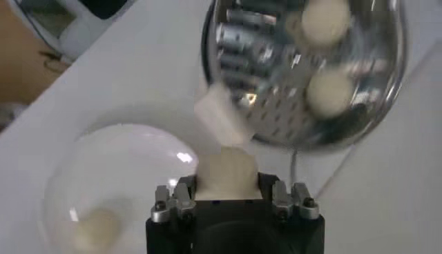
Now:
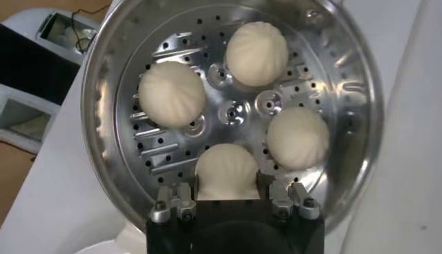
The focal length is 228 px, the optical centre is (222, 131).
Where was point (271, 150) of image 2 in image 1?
[310, 93]
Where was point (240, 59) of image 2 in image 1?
[316, 18]
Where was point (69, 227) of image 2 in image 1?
[109, 106]
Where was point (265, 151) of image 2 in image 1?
[303, 94]
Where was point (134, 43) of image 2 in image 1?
out of view
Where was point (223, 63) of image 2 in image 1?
[299, 17]
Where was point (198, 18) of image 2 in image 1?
out of view
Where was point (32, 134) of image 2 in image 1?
[49, 27]
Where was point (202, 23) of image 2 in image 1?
out of view
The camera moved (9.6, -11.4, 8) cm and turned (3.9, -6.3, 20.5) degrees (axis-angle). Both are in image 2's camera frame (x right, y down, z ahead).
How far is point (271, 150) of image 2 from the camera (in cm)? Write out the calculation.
Same point in image 1: (310, 93)
Lens distortion: small
With the camera's turn undone = (310, 93) rotated by (-3.9, 6.3, -20.5) degrees = (321, 73)
Disparity in y = 73 - 150 = -77 px
Pixels from centre = 73 - 131 = -58 px
Depth = (focal length * move down - pixels from centre * move ahead) / disparity = (228 * (-11.4) - (-58) * 8) / (-77) = (-2599.2 - (-464)) / (-77) = -2135.2 / (-77) = 27.7 cm
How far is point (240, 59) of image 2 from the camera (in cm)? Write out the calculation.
Same point in image 1: (316, 18)
Lens distortion: small
With the camera's turn undone = (316, 18) rotated by (-3.9, 6.3, -20.5) degrees = (298, 2)
Disparity in x = 298 - 240 = 58 px
Pixels from centre = 298 - 222 = 76 px
Depth = (focal length * move right - pixels from centre * move ahead) / disparity = (228 * 9.6 - 76 * 8) / 58 = (2188.8 - 608) / 58 = 1580.8 / 58 = 27.3 cm
